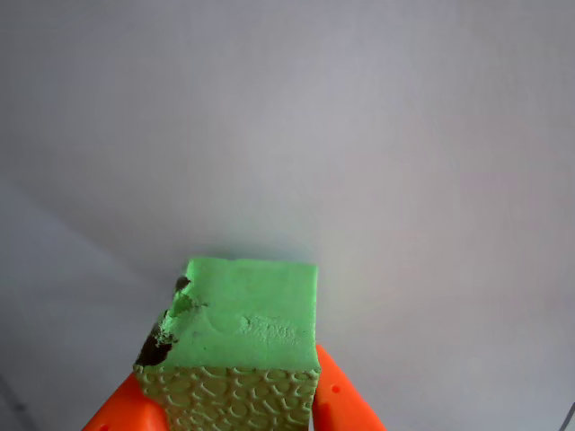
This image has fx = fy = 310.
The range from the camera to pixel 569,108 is 2.9 inches.
